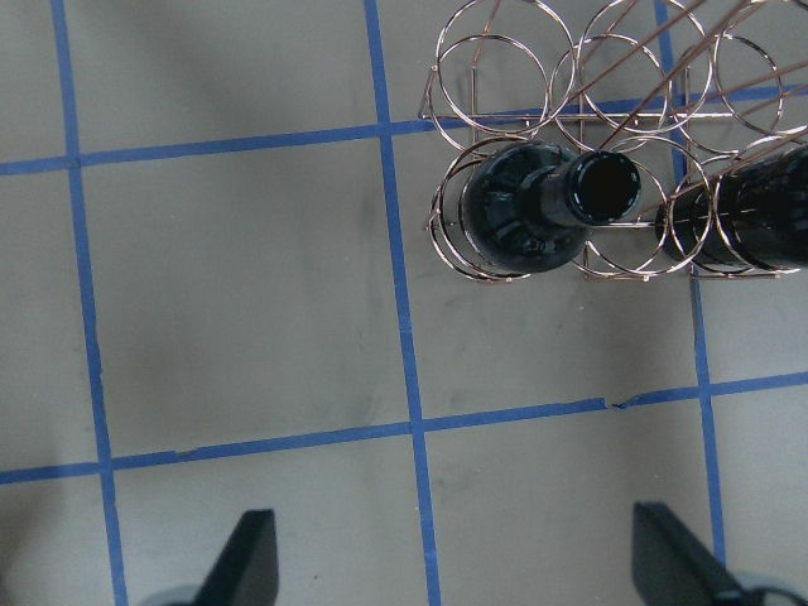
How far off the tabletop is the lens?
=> 18.3 inches
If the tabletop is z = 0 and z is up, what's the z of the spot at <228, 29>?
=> 0.0 inches
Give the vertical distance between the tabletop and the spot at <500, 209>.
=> 6.8 inches
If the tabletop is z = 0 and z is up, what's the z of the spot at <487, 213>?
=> 6.6 inches
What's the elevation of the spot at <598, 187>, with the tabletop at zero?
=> 9.9 inches
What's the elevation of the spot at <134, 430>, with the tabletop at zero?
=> 0.0 inches
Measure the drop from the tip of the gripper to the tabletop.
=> 12.0 inches
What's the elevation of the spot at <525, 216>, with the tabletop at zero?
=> 7.4 inches
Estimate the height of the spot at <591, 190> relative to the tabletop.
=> 9.9 inches
